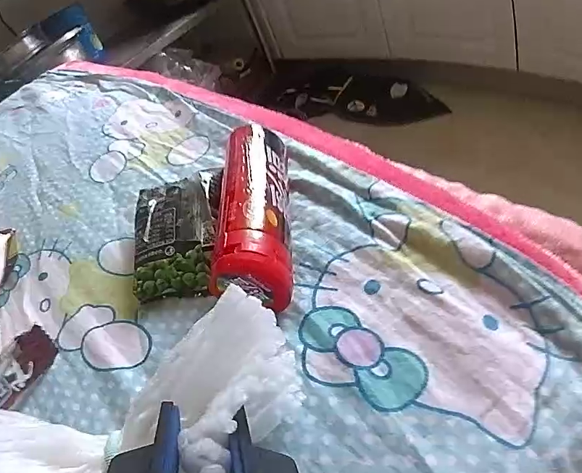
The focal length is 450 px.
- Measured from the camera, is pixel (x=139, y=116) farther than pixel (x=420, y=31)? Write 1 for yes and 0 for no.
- 0
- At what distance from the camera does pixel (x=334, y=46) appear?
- 1.408 metres.
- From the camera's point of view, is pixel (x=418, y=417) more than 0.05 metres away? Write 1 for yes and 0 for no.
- 1
